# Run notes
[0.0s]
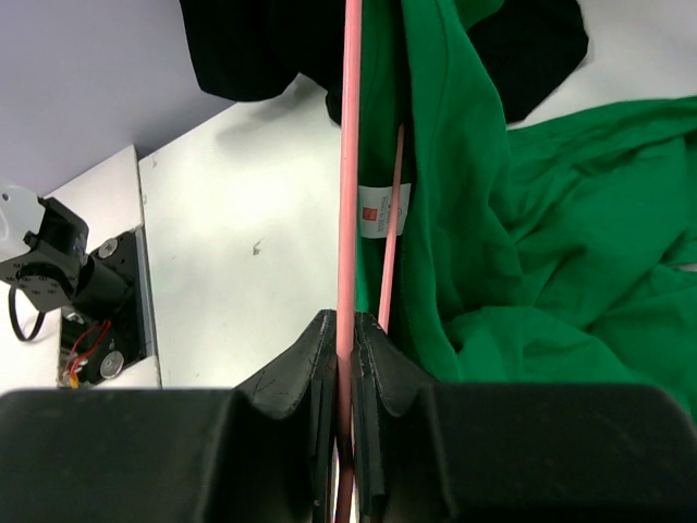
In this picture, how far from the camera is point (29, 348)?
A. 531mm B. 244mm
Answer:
A. 531mm
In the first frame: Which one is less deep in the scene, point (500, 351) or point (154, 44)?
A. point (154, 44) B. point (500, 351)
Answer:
B. point (500, 351)
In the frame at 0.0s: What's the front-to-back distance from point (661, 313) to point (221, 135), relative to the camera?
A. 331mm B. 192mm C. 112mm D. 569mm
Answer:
A. 331mm
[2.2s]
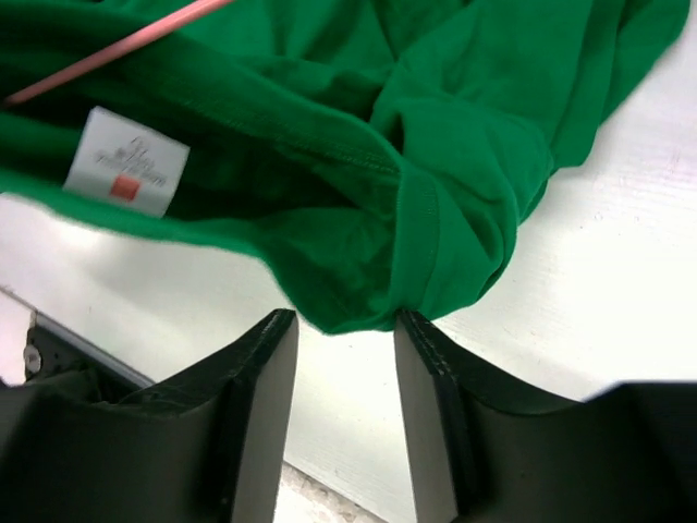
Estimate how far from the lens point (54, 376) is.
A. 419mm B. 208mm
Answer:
A. 419mm
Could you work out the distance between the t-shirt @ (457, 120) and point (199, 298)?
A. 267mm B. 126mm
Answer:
A. 267mm
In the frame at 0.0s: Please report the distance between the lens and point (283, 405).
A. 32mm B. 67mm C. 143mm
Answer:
B. 67mm
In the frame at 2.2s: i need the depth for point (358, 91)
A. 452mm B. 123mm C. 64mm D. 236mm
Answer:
D. 236mm
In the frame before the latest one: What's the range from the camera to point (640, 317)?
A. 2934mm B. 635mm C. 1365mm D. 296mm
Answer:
D. 296mm
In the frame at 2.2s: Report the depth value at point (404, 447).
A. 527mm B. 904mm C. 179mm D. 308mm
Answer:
D. 308mm
